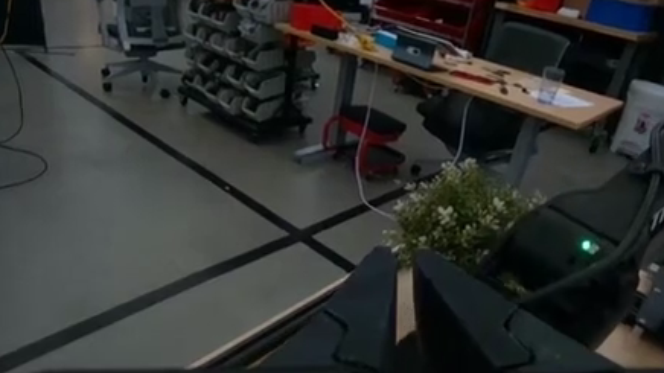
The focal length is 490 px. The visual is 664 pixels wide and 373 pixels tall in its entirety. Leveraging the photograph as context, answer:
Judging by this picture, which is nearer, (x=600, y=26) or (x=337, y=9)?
(x=337, y=9)

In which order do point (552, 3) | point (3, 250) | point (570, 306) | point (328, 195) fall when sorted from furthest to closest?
point (552, 3) > point (328, 195) > point (3, 250) > point (570, 306)

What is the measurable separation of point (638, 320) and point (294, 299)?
5.107ft

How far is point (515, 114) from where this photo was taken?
99.53 inches

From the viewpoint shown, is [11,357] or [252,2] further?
[252,2]

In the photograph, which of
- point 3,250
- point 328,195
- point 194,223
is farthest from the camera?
point 328,195

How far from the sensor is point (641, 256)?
281mm

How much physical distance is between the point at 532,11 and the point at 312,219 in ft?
10.432

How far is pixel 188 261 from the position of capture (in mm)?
2232

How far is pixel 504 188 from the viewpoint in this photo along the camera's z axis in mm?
550

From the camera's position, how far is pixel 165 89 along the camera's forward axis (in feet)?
13.966

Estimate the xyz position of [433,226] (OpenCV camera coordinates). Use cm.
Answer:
(11.3, 4.4, 54.1)

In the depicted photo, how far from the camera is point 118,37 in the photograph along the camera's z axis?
13.590ft

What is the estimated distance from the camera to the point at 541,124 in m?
2.260

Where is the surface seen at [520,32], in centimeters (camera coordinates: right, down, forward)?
(115.5, -94.2, 295.6)

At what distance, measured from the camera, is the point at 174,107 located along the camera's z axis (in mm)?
3895

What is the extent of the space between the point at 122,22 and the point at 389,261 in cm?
449.5

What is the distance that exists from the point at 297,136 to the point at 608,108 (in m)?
2.131

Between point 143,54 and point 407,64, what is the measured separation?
2.799m

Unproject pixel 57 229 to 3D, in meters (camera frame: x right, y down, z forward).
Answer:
(-1.261, 0.197, 2.332)

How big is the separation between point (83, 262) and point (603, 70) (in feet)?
13.824

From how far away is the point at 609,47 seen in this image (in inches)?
164.42

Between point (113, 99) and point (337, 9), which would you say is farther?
point (113, 99)
